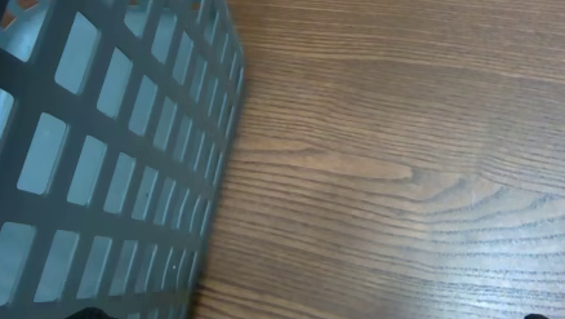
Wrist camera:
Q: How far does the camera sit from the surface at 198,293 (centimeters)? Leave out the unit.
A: 33
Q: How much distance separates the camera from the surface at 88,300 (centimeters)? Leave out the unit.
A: 18
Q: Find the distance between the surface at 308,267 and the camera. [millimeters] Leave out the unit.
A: 318
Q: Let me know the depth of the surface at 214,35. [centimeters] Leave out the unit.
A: 28
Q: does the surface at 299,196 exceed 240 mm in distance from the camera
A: Yes.
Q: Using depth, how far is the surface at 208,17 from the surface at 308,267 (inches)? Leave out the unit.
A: 7
